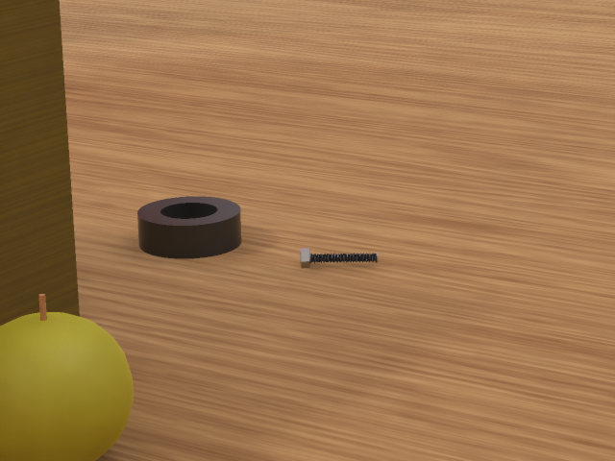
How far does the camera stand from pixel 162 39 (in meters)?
1.512

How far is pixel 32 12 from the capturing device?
2.360 feet

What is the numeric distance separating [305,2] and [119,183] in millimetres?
722

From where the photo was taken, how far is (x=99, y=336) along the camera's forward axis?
61.5 centimetres

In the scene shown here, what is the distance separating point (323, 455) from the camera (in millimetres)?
635

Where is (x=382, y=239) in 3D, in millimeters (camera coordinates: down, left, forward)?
(5, -43, 904)

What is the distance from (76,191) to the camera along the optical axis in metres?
1.012

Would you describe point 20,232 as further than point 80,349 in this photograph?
Yes

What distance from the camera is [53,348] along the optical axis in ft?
1.968

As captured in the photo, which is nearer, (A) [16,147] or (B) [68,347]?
(B) [68,347]

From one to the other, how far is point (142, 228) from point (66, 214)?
13.0 cm

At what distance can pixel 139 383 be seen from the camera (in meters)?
0.710

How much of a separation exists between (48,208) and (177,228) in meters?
0.135

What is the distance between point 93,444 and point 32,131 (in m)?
0.183

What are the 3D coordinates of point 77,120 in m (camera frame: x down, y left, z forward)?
(-0.082, 0.172, 1.200)

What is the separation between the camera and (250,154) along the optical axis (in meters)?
1.094

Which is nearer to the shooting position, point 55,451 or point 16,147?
point 55,451
